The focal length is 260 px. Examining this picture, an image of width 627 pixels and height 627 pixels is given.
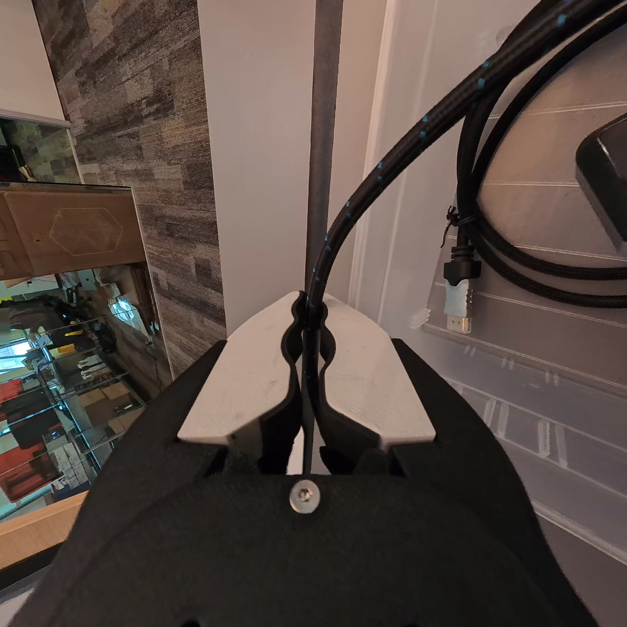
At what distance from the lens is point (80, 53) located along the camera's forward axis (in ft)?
6.537

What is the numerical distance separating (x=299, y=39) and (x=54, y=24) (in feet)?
11.564

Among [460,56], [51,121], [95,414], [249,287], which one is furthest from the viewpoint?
[95,414]

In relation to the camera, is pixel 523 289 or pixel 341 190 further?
pixel 341 190

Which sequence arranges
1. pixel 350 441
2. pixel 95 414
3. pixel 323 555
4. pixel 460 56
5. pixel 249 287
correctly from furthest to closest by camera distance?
pixel 95 414 > pixel 249 287 > pixel 460 56 > pixel 350 441 > pixel 323 555

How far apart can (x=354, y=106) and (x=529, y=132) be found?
11.9 cm

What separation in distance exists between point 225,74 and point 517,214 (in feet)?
0.999

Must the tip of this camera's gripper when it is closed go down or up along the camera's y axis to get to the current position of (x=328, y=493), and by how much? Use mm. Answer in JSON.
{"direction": "down", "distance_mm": 44}

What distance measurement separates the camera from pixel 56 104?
2.496 meters

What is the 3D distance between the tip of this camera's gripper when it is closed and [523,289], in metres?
0.137

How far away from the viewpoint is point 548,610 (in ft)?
0.126

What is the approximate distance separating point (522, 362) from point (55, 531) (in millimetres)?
347

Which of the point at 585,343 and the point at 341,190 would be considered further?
the point at 341,190

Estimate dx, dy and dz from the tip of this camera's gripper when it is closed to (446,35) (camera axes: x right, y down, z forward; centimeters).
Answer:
(8.0, -15.7, 1.4)

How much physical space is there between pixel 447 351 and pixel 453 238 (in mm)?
87

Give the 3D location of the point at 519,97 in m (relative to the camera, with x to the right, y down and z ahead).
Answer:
(0.109, -0.115, 0.140)

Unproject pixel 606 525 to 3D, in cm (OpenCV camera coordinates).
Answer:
(10.7, 7.7, 9.6)

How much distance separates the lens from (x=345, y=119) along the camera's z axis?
0.209 meters

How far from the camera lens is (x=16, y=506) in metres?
2.897

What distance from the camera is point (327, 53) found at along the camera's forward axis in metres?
0.203

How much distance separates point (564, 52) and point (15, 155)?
264.54 inches

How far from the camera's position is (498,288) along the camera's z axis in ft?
0.578

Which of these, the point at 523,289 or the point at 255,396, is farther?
the point at 523,289

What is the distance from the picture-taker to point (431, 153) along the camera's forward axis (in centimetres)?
17.7

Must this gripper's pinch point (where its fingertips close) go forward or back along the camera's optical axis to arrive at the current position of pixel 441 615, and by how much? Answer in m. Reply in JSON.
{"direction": "back", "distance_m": 0.106}

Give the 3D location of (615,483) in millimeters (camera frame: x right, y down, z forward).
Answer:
(125, 70, 109)

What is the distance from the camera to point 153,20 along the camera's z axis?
1367mm
